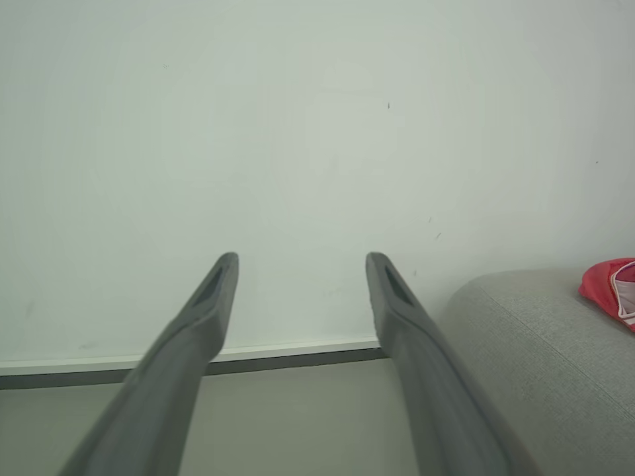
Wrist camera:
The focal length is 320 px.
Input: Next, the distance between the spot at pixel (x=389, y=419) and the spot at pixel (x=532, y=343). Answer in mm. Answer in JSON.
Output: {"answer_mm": 339}
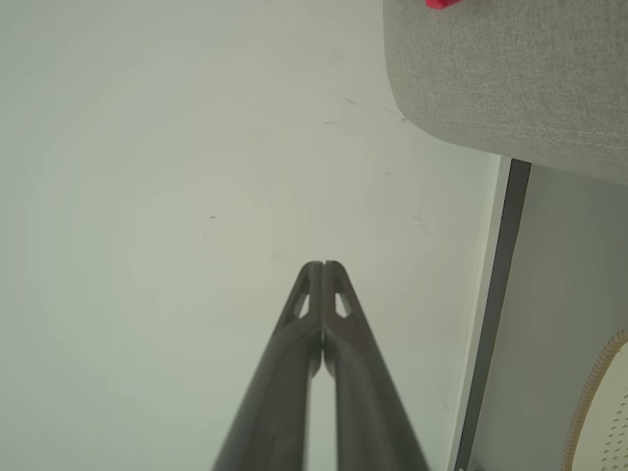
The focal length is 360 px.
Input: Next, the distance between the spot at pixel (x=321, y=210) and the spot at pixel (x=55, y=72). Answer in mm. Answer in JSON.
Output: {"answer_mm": 440}
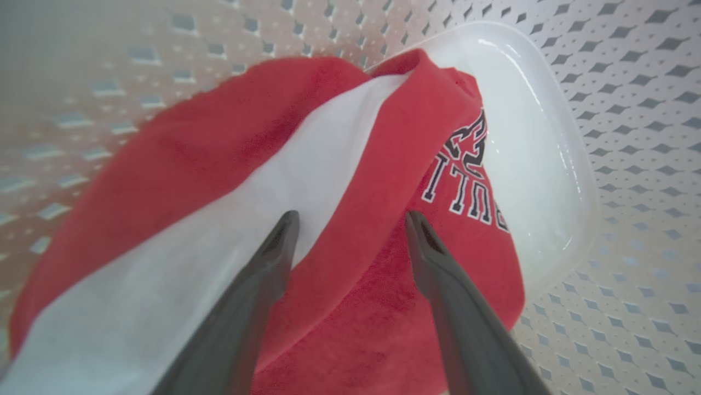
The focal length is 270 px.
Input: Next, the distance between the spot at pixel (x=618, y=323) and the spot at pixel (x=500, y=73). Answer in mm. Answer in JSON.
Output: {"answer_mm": 150}
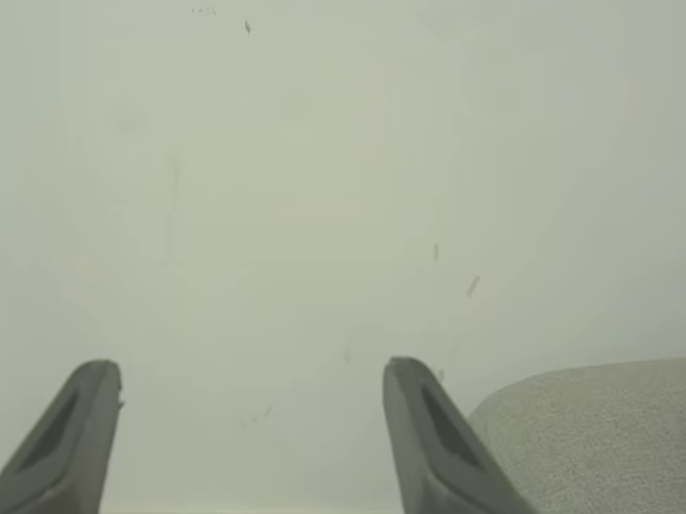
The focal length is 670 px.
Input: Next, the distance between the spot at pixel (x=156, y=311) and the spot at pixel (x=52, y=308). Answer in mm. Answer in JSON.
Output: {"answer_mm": 114}
